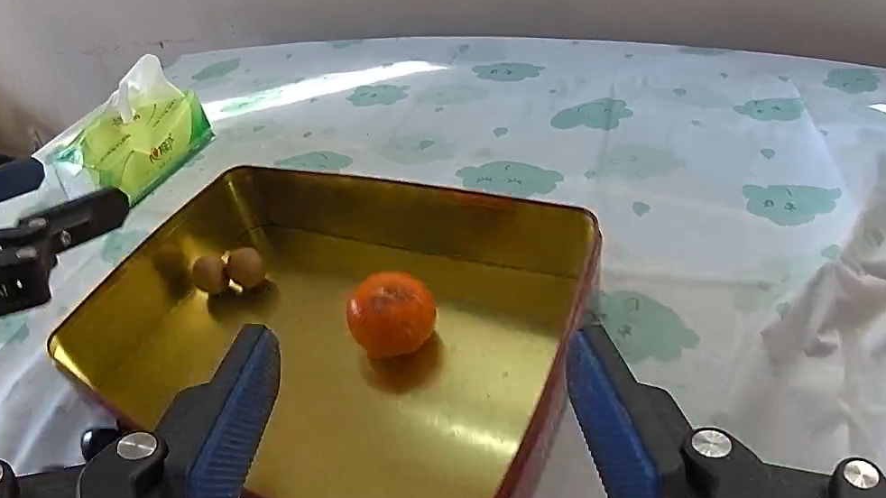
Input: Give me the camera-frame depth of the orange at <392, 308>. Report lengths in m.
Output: 0.250 m
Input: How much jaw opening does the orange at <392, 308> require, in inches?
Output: 1.6 in
